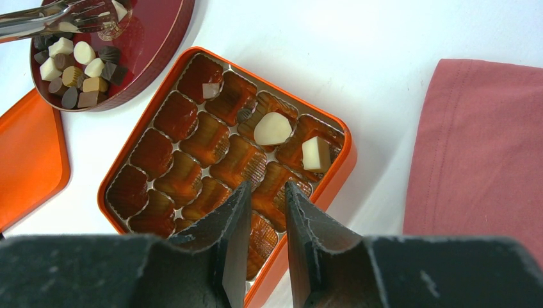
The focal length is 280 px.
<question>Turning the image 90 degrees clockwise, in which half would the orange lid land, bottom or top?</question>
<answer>top</answer>
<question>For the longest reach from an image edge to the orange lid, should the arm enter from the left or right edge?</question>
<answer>right</answer>
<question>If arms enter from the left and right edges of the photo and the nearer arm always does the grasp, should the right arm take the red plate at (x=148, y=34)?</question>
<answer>no</answer>
